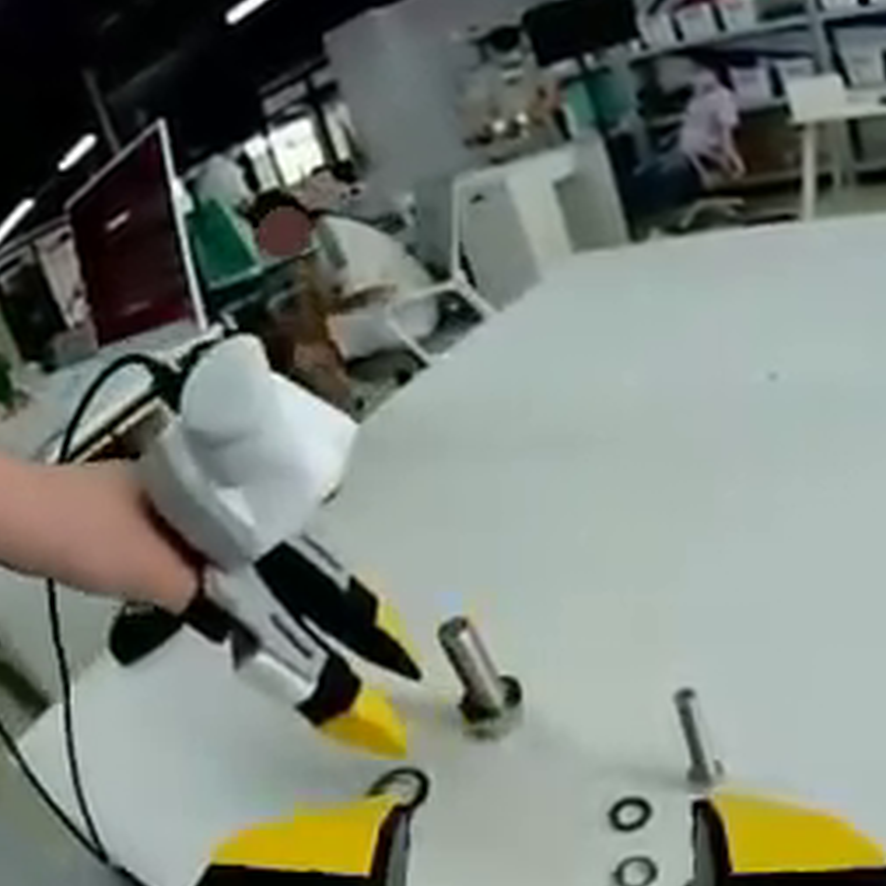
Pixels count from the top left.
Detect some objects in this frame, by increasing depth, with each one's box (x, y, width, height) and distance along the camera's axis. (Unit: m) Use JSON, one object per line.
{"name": "metal bolt", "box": [676, 686, 49, 105], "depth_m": 0.301}
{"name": "metal bolt", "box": [438, 616, 84, 123], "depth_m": 0.371}
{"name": "black computer monitor", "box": [67, 119, 143, 228], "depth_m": 0.774}

